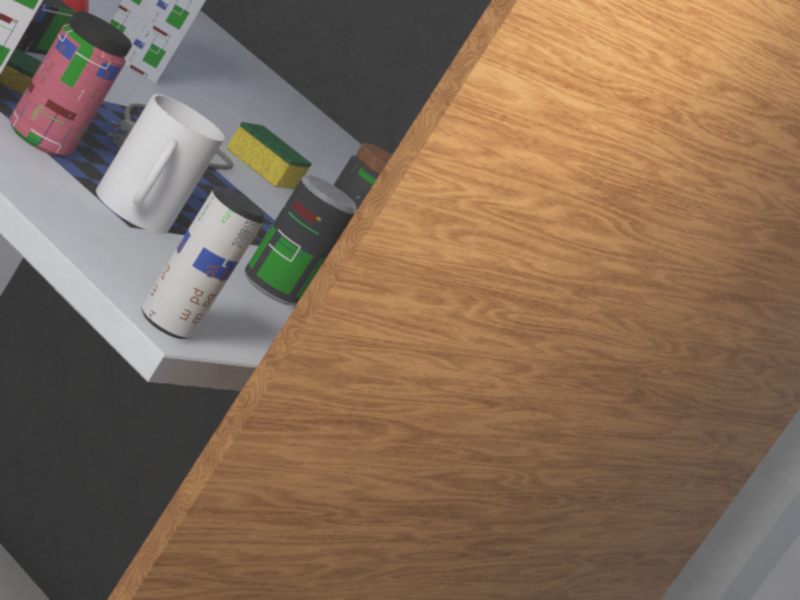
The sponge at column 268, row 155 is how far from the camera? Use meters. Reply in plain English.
2.44 meters or so.
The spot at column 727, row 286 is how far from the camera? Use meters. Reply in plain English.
2.17 meters or so.
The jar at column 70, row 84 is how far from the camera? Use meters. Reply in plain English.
1.99 meters or so.
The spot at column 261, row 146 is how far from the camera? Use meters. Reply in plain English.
2.45 meters or so.
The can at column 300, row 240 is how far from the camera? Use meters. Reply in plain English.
2.01 meters or so.
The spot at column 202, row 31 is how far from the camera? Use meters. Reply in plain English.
3.01 meters or so.
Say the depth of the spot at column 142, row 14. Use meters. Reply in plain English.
That's 2.52 meters.
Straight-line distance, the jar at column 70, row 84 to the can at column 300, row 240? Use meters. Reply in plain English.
Around 0.28 meters.
